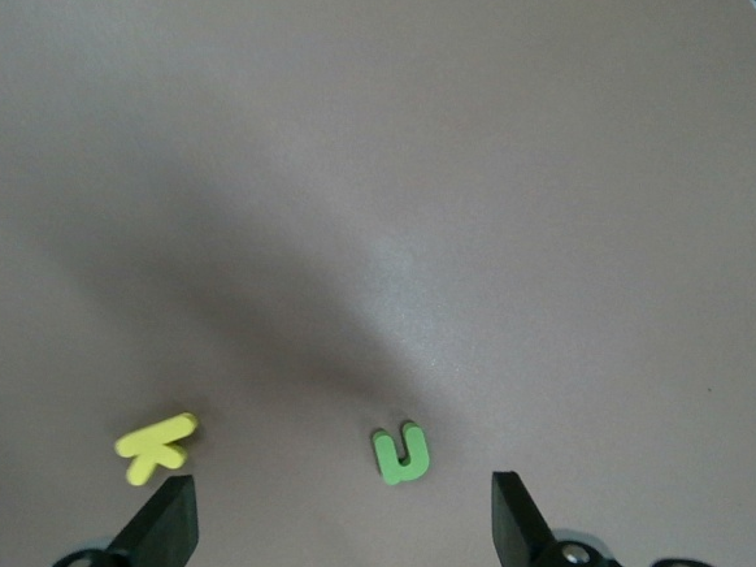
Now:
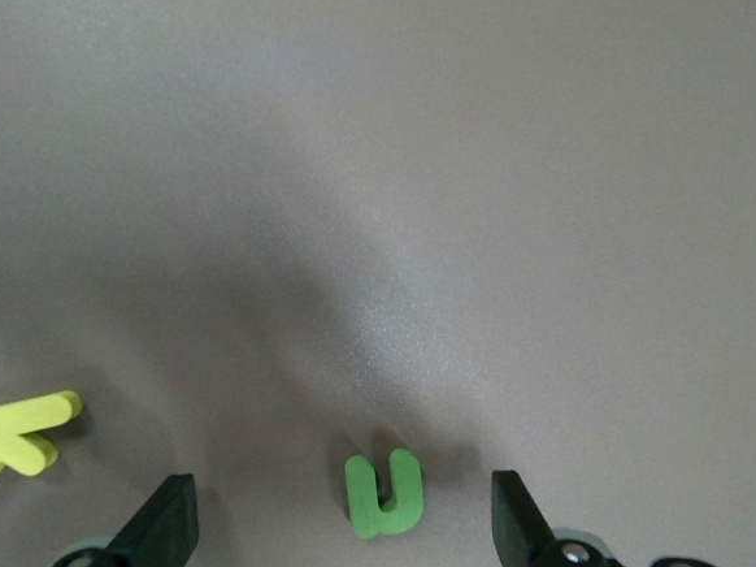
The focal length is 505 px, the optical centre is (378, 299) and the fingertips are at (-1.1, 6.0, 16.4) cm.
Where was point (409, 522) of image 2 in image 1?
[421, 470]
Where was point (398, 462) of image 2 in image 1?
[409, 432]
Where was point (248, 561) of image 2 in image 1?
[317, 507]
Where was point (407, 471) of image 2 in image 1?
[415, 438]
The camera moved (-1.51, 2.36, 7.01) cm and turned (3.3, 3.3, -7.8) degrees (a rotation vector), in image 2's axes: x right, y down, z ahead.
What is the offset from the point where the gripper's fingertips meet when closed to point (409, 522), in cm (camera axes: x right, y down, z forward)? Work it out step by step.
Same point in image 1: (421, 470)
Lens distortion: small
Corrected for the turn = (421, 470) rotated by (-3.3, -3.3, 7.8) degrees = (366, 505)
Shift in x = 366 − 409 = -43 px
Pixels from centre = 366 − 378 = -12 px
Depth = (focal length × move right − pixels from centre × move ahead) / shift = (505 × (-1.51) − (-12) × 7.01) / (-43) = (-762.55 − (-84.12)) / (-43) = -678.43 / (-43) = 15.8 cm
Right of the camera = (x − centre x) × depth / focal length = (409 − 378) × 15.8 / 505 = 1.0 cm
Down from the camera = (y − centre y) × depth / focal length = (522 − 299) × 15.8 / 505 = 7.0 cm
Offset = (right, down, depth) − fingertips = (1.0, 7.0, 15.8) − (-1.1, 6.0, 16.4) = (2.1, 1.0, -0.6) cm
Between the fingers? maybe
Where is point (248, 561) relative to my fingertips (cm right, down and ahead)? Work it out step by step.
Same point in image 1: (317, 507)
Lens distortion: small
Corrected for the turn = (317, 507) rotated by (-3.3, -3.3, 7.8) degrees = (255, 531)
Shift in y = 531 − 561 = -30 px
Pixels from centre = 531 − 299 = 232 px
Depth = (focal length × move down − pixels from centre × move ahead) / shift = (505 × 2.36 − 232 × 7.01) / (-30) = (1191.8 − 1626.32) / (-30) = -434.52 / (-30) = 14.5 cm
Right of the camera = (x − centre x) × depth / focal length = (248 − 378) × 14.5 / 505 = -3.7 cm
Down from the camera = (y − centre y) × depth / focal length = (561 − 299) × 14.5 / 505 = 7.5 cm
Offset = (right, down, depth) − fingertips = (-3.7, 7.5, 14.5) − (-1.1, 6.0, 16.4) = (-2.6, 1.5, -1.9) cm
Between the fingers? maybe
